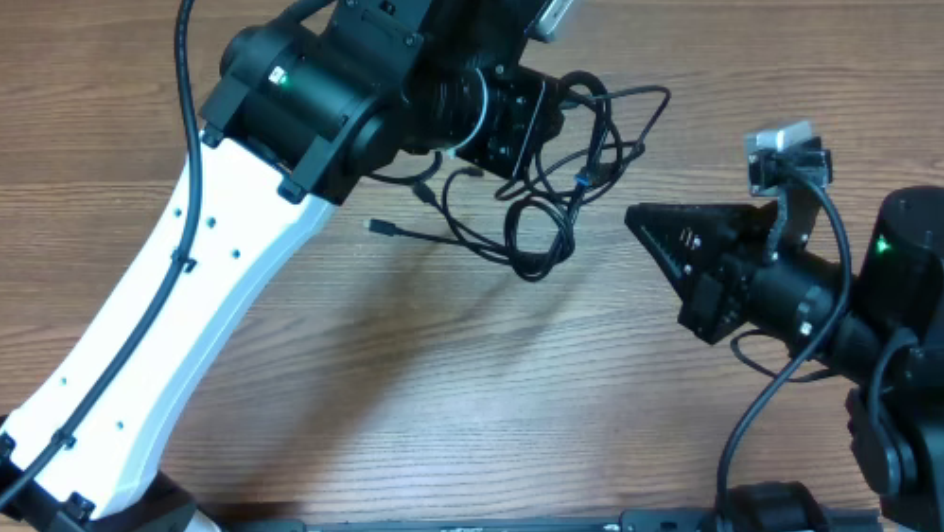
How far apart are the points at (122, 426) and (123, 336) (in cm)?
4.0
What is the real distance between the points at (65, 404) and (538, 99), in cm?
29.8
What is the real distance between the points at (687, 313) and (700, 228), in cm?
5.5
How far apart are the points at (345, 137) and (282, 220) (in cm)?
4.6
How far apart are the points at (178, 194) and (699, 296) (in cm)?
34.1
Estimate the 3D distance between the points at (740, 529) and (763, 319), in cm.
24.9
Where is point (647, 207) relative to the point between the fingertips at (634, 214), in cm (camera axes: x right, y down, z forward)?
0.7, -0.5, -0.8
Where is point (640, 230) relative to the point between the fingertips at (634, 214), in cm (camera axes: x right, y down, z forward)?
0.2, 1.0, -0.7
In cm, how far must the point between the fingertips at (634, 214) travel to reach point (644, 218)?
1.4
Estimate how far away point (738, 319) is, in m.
0.55
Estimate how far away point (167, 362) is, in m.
0.38
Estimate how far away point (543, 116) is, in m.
0.52
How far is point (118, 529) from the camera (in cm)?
39.7
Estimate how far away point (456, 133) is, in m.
0.50
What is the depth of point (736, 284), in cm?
52.2
